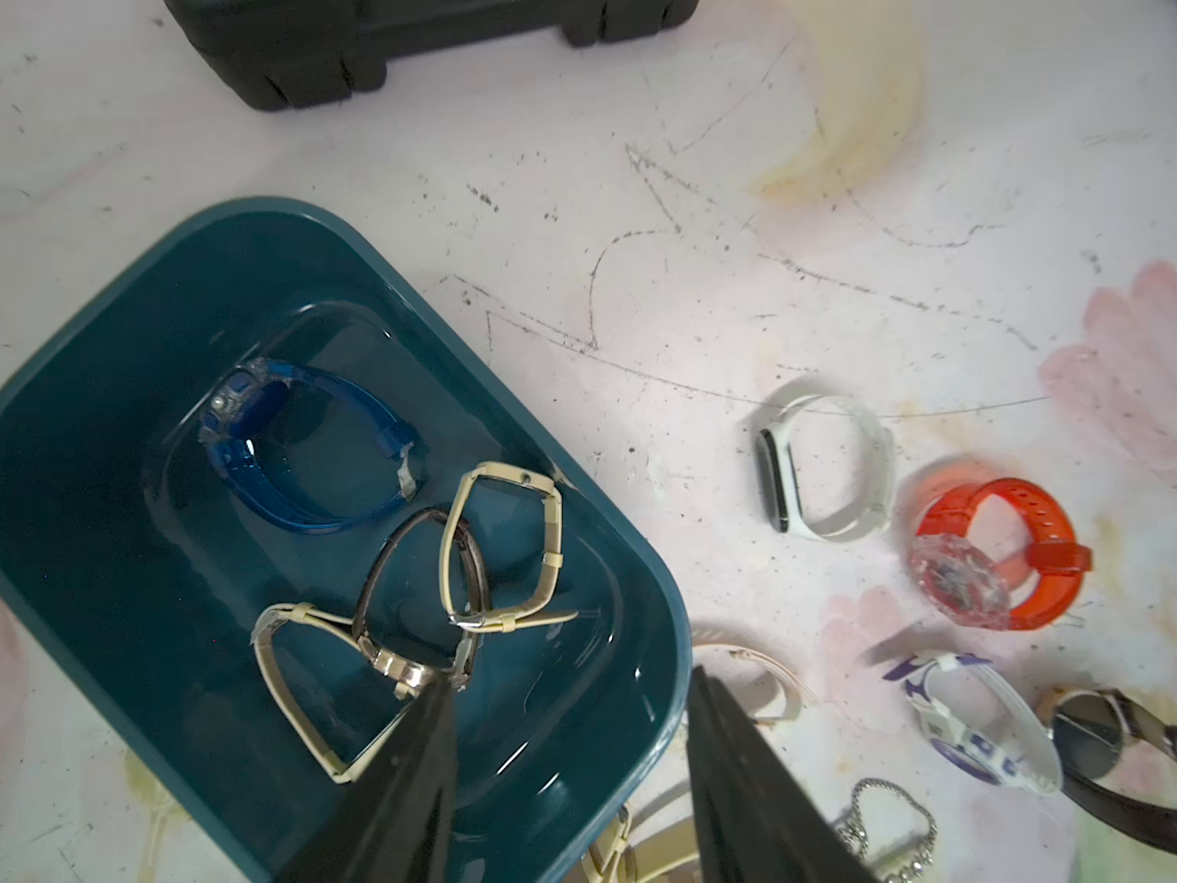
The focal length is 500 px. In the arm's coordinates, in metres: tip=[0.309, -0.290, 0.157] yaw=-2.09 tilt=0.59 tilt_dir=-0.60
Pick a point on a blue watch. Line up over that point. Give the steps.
Blue watch: pixel (246, 402)
Going straight down, the gripper lands at: (558, 582)
Offset right in the picture ≈ -0.129 m
Offset up in the picture ≈ 0.075 m
Picture right, in the arm's axes = (cos(yaw), sin(yaw)) = (cos(-2.09), sin(-2.09)) = (-0.496, -0.868)
Picture up, in the arm's axes = (-sin(yaw), cos(yaw)) = (0.868, -0.496)
Move = offset right × picture right + offset up × picture up = -0.129 × (-0.496, -0.868) + 0.075 × (0.868, -0.496) = (0.129, 0.075) m
Target = tip + move = (0.309, -0.290) + (0.129, 0.075) = (0.438, -0.215) m
Distance to move = √(0.129² + 0.075²) = 0.149 m
Lined up before moving (within 0.02 m)? 0.149 ≥ 0.02, so no
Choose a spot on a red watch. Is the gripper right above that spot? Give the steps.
Red watch: pixel (958, 575)
Going straight down, the gripper lands at: (558, 582)
Offset right in the picture ≈ 0.177 m
Offset up in the picture ≈ 0.004 m
Picture right, in the arm's axes = (cos(yaw), sin(yaw)) = (cos(-2.09), sin(-2.09)) = (-0.496, -0.868)
Picture up, in the arm's axes = (-sin(yaw), cos(yaw)) = (0.868, -0.496)
Move = offset right × picture right + offset up × picture up = 0.177 × (-0.496, -0.868) + 0.004 × (0.868, -0.496) = (-0.084, -0.156) m
Target = tip + move = (0.309, -0.290) + (-0.084, -0.156) = (0.225, -0.446) m
Distance to move = √((-0.084)² + (-0.156)²) = 0.177 m
Lined up (within 0.02 m)? 0.177 ≥ 0.02, so no
